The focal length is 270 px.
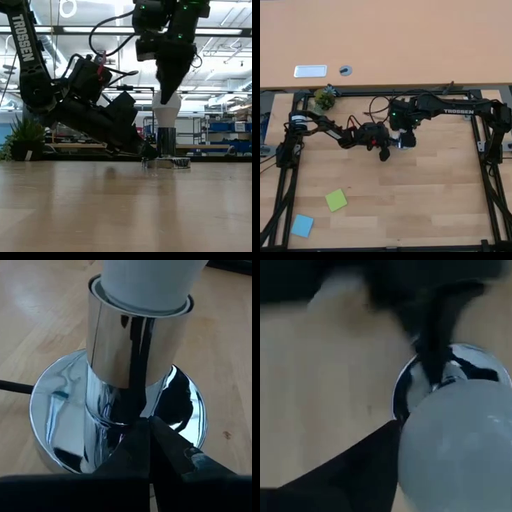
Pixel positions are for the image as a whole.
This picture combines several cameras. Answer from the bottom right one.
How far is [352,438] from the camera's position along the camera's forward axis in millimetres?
238

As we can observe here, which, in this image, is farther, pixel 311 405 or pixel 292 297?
pixel 311 405

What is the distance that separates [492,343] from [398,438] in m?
0.16

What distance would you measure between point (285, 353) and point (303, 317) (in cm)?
3.2

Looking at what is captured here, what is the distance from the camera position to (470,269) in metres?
0.14

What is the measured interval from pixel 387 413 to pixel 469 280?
0.13 m

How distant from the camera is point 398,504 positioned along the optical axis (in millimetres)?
239

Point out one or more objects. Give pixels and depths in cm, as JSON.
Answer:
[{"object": "lightbulb", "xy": [478, 456], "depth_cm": 8.0}]

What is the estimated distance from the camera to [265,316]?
238mm

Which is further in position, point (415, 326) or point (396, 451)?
point (415, 326)

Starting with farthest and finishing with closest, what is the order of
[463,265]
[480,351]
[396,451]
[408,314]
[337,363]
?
[337,363], [480,351], [408,314], [463,265], [396,451]

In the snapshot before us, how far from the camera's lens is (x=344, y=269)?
15.3 cm

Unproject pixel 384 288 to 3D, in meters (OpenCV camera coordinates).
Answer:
(0.000, -0.054, 0.154)

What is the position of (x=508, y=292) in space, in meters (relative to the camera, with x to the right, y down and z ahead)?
(0.100, -0.077, 0.210)

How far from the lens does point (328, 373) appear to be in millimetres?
235

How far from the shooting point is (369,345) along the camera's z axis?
0.751ft

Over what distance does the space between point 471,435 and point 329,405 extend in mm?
171

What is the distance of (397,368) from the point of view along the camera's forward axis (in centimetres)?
22.8
